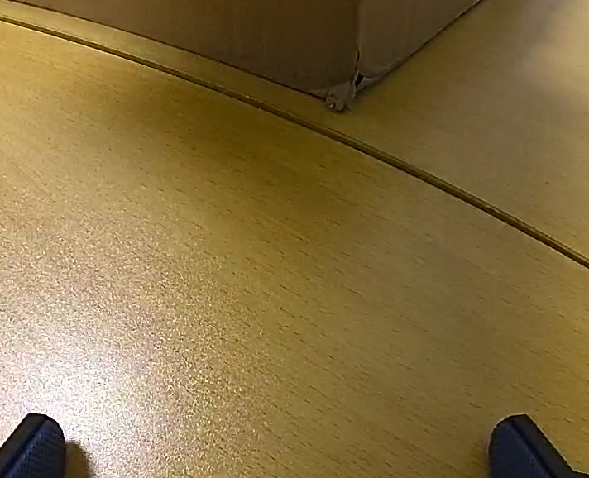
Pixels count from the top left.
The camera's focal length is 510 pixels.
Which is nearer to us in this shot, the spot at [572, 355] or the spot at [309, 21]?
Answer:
the spot at [572, 355]
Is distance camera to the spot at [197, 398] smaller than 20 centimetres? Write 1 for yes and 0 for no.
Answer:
1
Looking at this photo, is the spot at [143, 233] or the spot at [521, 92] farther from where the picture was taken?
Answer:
the spot at [521, 92]
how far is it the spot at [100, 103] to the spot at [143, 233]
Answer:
7.9 centimetres
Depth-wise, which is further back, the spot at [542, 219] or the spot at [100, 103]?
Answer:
the spot at [100, 103]
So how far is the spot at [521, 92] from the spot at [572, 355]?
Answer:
13.1 centimetres
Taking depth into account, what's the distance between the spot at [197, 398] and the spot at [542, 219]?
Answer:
12.3 centimetres
